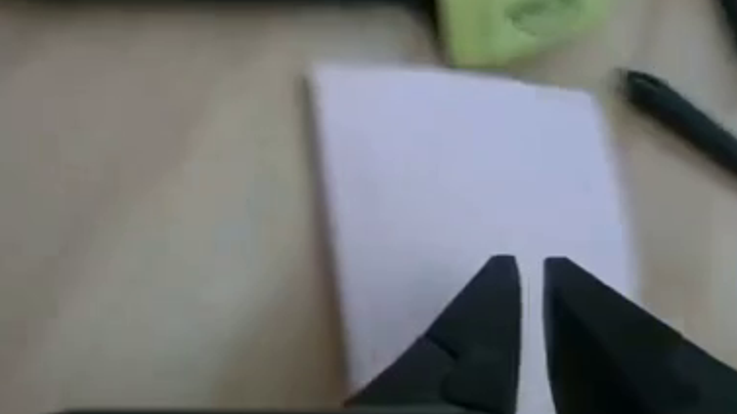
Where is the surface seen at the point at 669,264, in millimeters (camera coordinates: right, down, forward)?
(60, 12, 119)

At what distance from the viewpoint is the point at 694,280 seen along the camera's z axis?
0.124 metres

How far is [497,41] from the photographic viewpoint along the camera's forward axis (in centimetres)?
9.4

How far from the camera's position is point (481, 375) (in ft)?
0.211

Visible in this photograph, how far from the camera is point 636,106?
0.384 feet

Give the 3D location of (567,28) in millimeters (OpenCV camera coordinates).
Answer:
(34, -31, 103)

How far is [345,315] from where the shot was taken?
8.1 centimetres

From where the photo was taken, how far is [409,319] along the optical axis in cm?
8.4

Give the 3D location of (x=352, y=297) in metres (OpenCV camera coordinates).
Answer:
(-0.002, 0.011, 0.081)

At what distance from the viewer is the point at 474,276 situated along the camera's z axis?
0.300 ft

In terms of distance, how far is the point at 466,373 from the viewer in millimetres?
65

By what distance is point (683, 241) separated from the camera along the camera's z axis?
123mm
